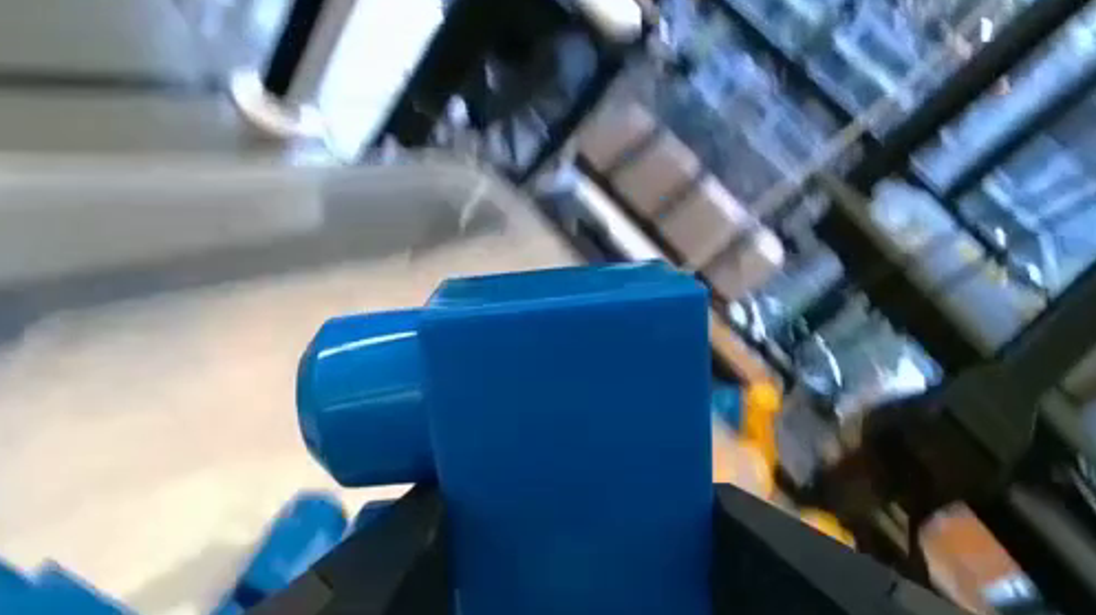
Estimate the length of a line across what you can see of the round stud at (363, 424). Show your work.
Real size: about 2.6 cm
Edge pixels: (356, 315), (367, 487)
Apparent size = sqrt((367 - 356)^2 + (487 - 315)^2) = 172 px
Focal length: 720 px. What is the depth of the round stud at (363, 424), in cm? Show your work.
Distance = focal length * real size / apparent size = 720 * 2.6 / 172 = 10.9 cm
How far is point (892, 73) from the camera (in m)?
2.899
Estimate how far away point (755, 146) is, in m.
3.162
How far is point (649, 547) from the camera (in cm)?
9.8
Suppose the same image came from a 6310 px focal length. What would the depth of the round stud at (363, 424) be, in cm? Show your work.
Distance = focal length * real size / apparent size = 6310 * 2.6 / 172 = 95.4 cm
